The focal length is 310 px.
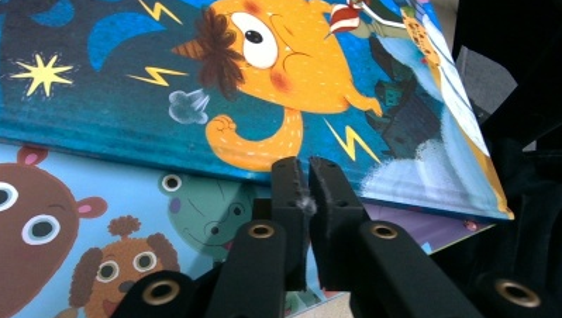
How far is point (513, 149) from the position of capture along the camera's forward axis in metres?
0.310

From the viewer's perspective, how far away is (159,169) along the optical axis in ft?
0.305

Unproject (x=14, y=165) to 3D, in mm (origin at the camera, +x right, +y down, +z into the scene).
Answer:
(-82, 2, 92)

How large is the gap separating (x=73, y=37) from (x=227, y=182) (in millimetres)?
77

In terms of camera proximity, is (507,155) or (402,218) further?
(507,155)

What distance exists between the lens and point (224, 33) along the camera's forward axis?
135 mm

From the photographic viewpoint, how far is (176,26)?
0.123m

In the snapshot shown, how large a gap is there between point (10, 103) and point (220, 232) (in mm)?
77

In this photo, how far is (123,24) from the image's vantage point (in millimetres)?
124

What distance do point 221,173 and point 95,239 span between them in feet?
0.141

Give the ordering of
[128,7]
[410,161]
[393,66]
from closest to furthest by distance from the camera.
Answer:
[128,7], [410,161], [393,66]

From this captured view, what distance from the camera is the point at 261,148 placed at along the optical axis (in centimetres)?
10.8

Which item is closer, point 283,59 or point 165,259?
point 165,259

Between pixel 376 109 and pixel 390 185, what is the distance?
0.047 meters

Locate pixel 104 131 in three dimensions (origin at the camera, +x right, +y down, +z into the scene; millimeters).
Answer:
(-60, -9, 102)

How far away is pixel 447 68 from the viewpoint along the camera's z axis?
212 mm

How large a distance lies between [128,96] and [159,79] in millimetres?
18

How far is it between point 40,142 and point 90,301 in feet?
0.168

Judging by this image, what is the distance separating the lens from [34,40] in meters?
0.091

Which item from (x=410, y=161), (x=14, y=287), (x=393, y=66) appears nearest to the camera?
(x=14, y=287)

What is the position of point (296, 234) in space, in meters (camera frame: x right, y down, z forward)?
(0.004, 0.019, 0.075)

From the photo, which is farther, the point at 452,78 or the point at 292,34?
the point at 452,78

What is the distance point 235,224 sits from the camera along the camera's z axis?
9.6 cm
